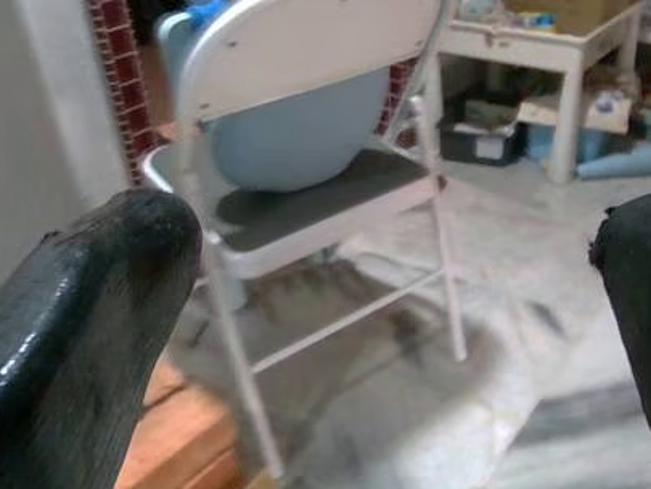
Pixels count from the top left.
- range to the point at (x=119, y=95): 46.4 inches.
- the point at (x=114, y=272)-the point at (x=537, y=351) closer to camera: The point at (x=114, y=272).
- range the point at (x=119, y=95) to the point at (x=100, y=488): 47.1 inches.
- the point at (x=246, y=180) vs the point at (x=100, y=488) closest: The point at (x=100, y=488).
- the point at (x=339, y=456) distance to camera: 42.9 inches.
- viewer distance to the point at (x=254, y=476): 40.6 inches.
